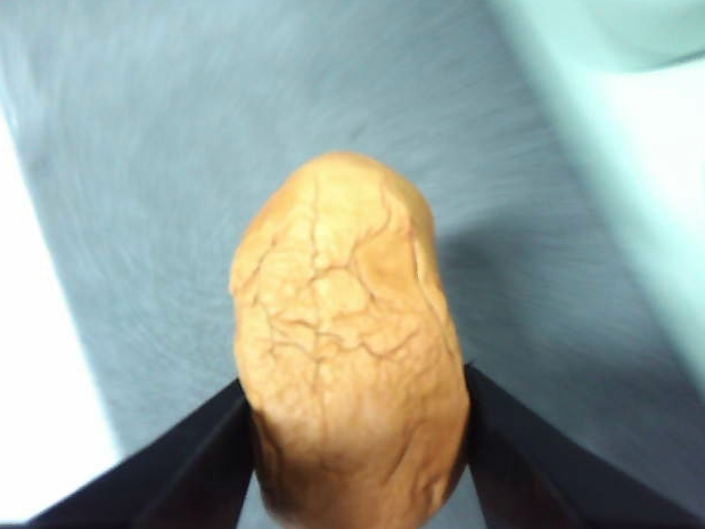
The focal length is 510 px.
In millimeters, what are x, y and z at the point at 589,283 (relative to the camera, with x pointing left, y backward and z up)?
(-90, -195, -7)

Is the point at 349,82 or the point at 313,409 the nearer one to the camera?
the point at 313,409

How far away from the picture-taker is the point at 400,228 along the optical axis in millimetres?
104

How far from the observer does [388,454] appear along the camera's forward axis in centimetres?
9.3

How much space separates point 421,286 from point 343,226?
2.0cm

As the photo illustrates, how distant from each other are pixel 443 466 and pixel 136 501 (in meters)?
0.05

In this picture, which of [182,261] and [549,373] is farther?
[182,261]

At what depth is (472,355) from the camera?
7.78 inches

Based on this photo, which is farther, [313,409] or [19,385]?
[19,385]

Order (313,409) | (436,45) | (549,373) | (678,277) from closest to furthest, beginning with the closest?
(313,409)
(678,277)
(549,373)
(436,45)

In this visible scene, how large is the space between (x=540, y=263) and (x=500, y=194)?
0.103 ft

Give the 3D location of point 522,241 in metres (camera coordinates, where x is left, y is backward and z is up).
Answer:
(-0.066, -0.200, 0.009)

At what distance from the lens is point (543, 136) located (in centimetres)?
20.4

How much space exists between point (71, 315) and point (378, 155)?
5.72 inches

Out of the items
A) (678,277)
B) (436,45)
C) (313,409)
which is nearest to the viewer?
(313,409)

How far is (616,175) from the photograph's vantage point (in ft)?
0.51

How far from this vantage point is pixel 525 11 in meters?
0.17

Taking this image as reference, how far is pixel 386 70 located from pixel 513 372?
0.437ft

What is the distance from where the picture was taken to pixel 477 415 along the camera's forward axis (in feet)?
0.33

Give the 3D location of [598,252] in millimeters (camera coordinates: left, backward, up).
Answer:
(-94, -196, 5)

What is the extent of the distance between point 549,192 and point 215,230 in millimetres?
136

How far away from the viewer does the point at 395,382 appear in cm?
9.5

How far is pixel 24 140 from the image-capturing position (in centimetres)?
23.4
